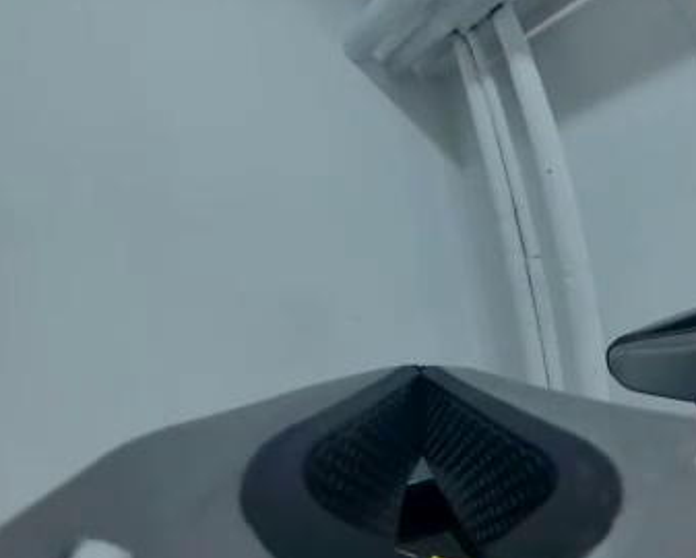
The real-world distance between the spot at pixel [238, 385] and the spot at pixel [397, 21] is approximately 46.7 inches.
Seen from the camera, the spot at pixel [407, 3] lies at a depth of 28.7 inches.
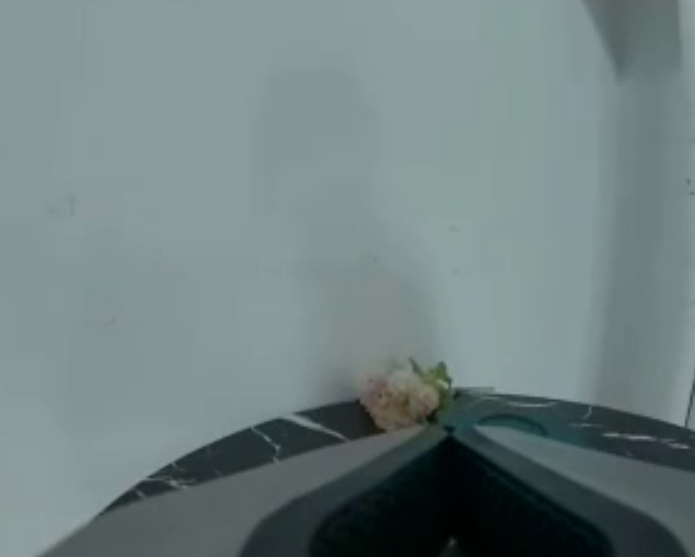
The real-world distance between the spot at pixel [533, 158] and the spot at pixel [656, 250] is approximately 17.8 inches.
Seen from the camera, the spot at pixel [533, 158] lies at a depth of 26.9 inches.
